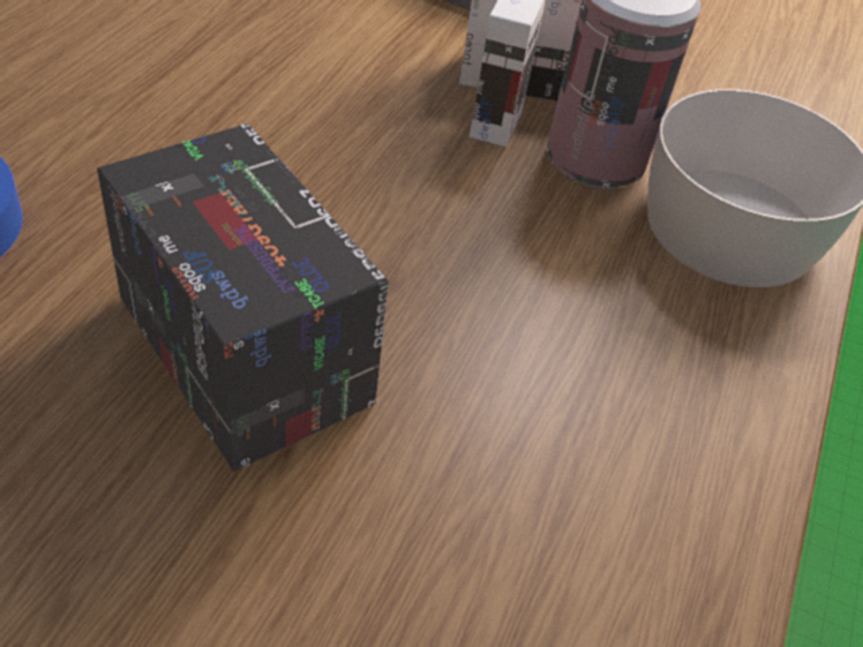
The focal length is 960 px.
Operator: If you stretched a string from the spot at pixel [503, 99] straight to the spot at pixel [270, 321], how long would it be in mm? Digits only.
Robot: 283
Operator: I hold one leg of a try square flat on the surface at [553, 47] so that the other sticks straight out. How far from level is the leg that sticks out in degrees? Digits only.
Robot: 0
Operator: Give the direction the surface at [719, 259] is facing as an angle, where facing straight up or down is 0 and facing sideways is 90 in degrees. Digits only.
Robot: 78
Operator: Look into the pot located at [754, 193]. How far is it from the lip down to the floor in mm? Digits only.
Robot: 56
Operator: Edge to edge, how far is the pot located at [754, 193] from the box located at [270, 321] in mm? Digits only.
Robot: 206
